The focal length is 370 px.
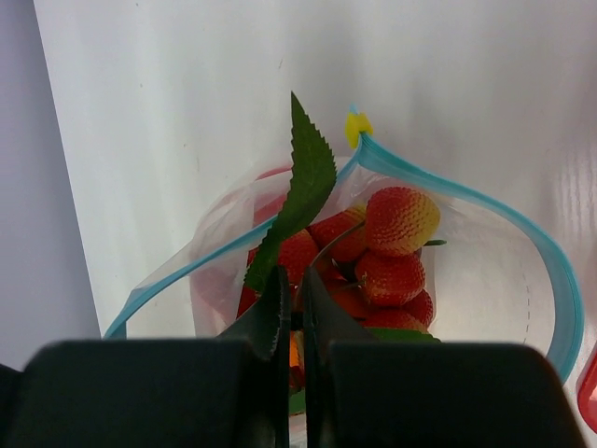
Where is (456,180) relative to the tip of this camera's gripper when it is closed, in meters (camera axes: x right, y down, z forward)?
(0.115, -0.054, 0.117)

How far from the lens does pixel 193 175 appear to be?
430 millimetres

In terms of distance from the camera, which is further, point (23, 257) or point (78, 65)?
point (23, 257)

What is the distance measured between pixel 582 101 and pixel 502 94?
1.75 inches

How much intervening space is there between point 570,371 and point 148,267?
19.19 inches

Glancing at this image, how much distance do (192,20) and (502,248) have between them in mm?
375

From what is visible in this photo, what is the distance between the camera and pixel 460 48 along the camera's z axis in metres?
0.250

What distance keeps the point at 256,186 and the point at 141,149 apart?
0.210 metres

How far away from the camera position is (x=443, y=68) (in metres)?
0.258

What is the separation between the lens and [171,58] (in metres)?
0.418

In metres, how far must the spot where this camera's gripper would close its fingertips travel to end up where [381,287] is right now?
0.083

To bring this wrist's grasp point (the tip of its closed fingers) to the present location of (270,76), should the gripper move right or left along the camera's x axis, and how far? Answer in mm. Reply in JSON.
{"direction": "left", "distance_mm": 29}

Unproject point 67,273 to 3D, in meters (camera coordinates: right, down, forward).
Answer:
(-0.419, 0.082, 0.646)

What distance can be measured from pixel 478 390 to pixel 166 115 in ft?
1.547

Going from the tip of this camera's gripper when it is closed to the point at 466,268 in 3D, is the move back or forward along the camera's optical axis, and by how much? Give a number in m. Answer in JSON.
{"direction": "forward", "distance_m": 0.124}

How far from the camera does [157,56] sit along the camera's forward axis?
1.415ft

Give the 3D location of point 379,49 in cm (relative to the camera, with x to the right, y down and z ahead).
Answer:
(6.0, -13.8, 28.2)

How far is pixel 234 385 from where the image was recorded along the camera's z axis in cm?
3.3

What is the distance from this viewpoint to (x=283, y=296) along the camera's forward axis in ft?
0.354

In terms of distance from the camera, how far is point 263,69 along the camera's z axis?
13.66 inches

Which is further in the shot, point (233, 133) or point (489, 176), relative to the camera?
point (233, 133)

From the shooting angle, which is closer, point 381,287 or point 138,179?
point 381,287

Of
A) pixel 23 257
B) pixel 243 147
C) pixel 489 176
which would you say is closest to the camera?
pixel 489 176

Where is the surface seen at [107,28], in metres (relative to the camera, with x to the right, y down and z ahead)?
(-0.257, -0.263, 0.477)

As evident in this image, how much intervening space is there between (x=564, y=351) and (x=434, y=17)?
246mm

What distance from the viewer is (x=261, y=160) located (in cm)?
36.8

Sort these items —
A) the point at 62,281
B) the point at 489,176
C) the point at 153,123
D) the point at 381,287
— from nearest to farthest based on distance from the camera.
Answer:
the point at 381,287 < the point at 489,176 < the point at 153,123 < the point at 62,281
